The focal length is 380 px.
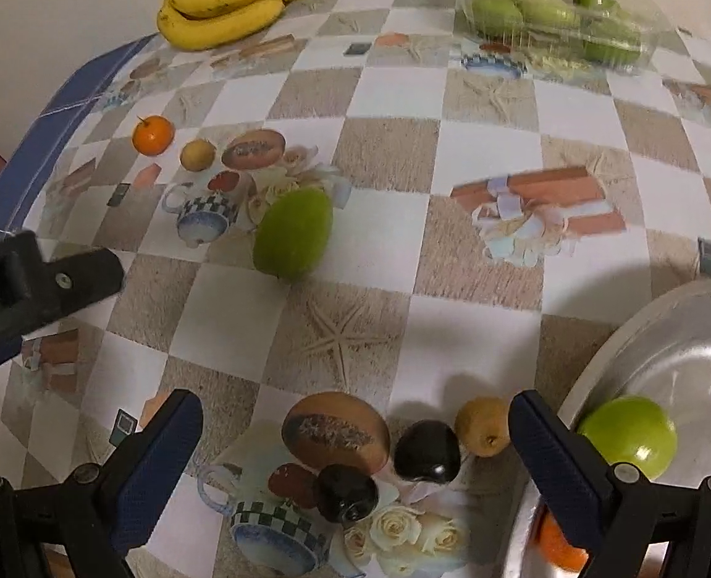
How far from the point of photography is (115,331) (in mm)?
221

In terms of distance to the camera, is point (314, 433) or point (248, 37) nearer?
point (314, 433)

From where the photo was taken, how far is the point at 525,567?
0.353 feet

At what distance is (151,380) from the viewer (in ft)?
0.659

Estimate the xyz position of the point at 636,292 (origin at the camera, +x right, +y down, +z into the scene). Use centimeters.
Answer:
(15.0, 0.2, 16.2)

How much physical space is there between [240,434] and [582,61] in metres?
0.367

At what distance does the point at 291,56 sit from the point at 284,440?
316mm

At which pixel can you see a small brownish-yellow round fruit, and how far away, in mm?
(482, 426), 139 mm

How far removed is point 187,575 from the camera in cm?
14.9

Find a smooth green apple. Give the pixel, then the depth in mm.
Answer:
[629, 433], 112 mm

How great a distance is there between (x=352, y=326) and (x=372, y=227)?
0.058 meters

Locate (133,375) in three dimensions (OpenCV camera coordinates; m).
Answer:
(-0.139, 0.055, 0.205)

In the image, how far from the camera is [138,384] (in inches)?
7.93

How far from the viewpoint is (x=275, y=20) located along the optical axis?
0.349 metres

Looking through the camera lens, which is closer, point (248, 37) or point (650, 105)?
point (650, 105)

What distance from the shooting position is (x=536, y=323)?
170 millimetres

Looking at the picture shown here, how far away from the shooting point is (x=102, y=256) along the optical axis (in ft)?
0.383

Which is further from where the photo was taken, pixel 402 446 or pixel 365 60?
pixel 365 60

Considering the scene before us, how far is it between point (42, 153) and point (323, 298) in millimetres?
513
